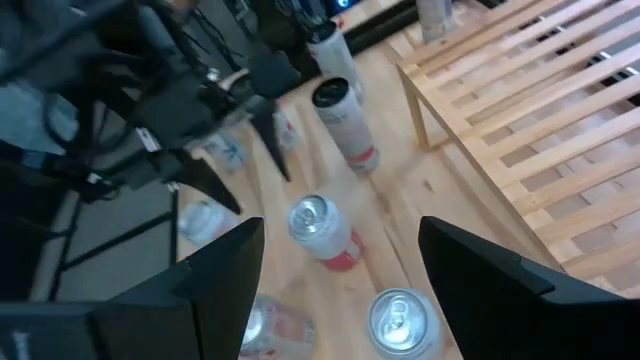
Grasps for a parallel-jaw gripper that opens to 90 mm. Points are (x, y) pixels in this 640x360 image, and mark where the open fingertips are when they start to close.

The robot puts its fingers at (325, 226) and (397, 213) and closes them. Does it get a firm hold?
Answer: No

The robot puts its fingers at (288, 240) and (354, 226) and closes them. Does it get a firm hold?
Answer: Yes

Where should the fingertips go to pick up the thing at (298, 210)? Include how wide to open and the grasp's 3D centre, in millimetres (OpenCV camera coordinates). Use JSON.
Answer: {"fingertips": [[294, 251], [344, 203]], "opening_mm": 85, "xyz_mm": [1, 60, 401]}

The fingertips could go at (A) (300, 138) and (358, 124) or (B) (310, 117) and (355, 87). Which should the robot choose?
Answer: B

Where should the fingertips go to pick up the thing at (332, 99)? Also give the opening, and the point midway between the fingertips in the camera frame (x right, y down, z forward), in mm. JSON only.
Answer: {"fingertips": [[313, 121], [362, 95]], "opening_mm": 75, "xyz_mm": [27, -96, 448]}

